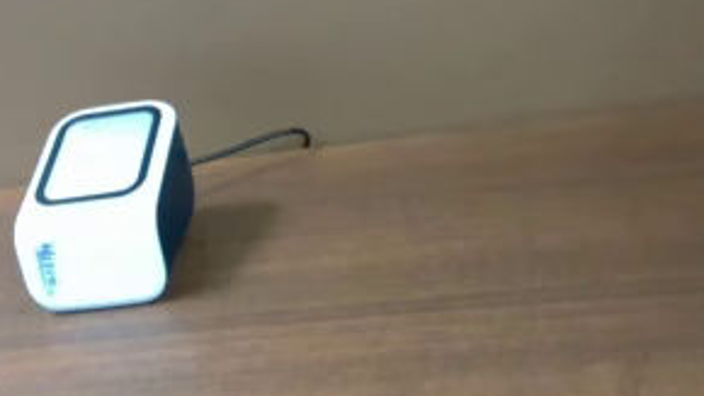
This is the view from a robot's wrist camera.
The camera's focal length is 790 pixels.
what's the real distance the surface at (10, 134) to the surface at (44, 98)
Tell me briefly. Roughly 4.9 centimeters in a straight line.
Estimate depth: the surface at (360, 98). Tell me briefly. Roughly 62.3 centimeters from the viewpoint.
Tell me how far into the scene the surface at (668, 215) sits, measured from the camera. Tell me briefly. Around 46.3 centimeters.
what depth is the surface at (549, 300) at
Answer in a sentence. The depth is 41.4 centimeters.
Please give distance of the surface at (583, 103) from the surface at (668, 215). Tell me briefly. Looks like 16.9 centimeters.
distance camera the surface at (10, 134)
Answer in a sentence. I'd estimate 66.7 centimeters.
